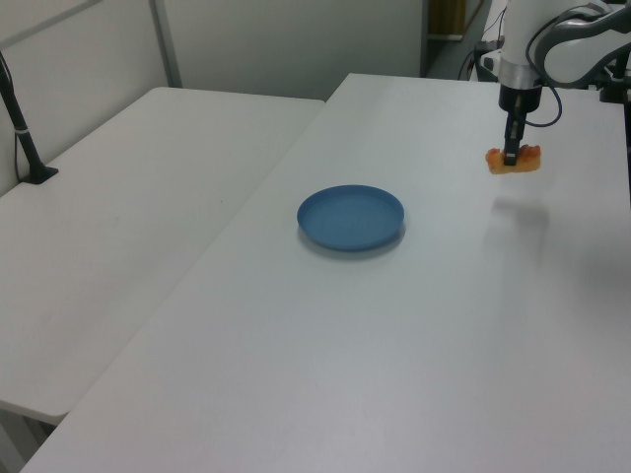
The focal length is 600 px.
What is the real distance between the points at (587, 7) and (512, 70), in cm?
15.1
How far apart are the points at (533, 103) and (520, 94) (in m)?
0.03
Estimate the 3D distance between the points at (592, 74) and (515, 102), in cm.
18.9
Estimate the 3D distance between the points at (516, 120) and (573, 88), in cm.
17.1
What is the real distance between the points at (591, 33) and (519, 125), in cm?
25.5
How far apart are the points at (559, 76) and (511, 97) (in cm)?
16.5
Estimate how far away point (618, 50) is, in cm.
89.3
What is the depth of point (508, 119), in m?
1.16
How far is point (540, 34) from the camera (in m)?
1.01
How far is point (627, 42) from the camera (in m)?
0.88
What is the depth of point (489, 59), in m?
1.12
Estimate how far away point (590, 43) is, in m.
0.90
